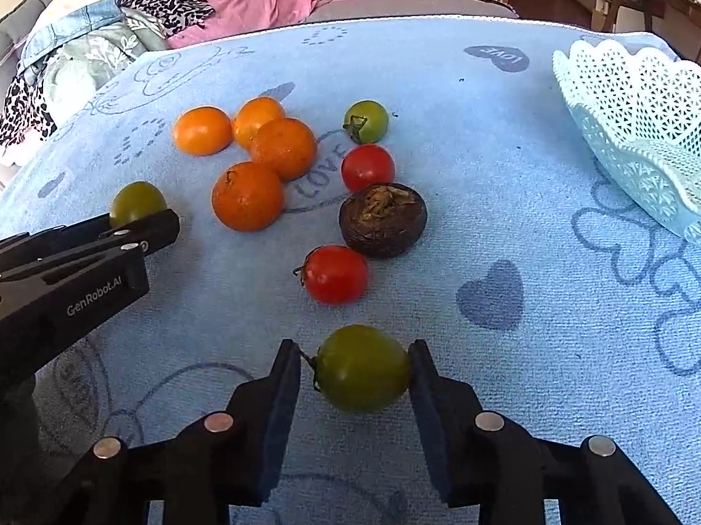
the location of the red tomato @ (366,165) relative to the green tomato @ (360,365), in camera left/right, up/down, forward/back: 6 millimetres right, 78 millimetres up and 86 millimetres forward
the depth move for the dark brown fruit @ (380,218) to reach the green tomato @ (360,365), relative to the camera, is closer
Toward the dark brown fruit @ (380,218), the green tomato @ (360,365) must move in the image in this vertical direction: up.
